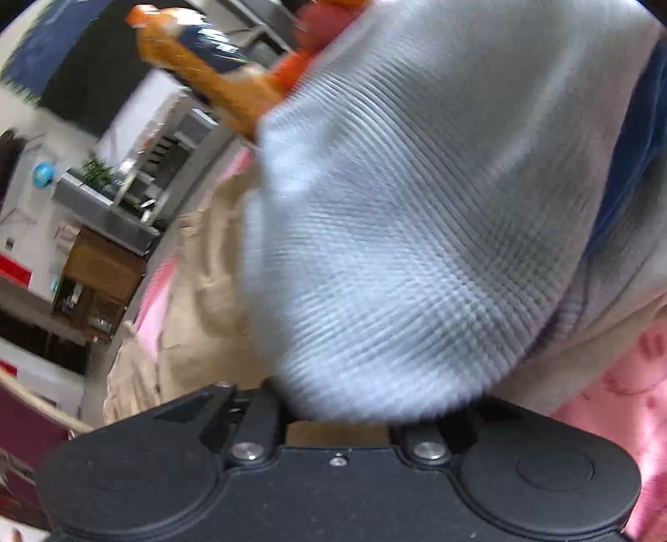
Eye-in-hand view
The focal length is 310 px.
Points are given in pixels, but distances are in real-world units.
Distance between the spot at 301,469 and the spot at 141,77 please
8.0 feet
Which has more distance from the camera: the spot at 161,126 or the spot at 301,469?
the spot at 161,126
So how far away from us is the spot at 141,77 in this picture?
4.7 feet
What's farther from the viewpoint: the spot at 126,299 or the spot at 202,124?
the spot at 126,299
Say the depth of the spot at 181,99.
5.4 feet
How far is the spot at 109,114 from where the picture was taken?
4.9 feet
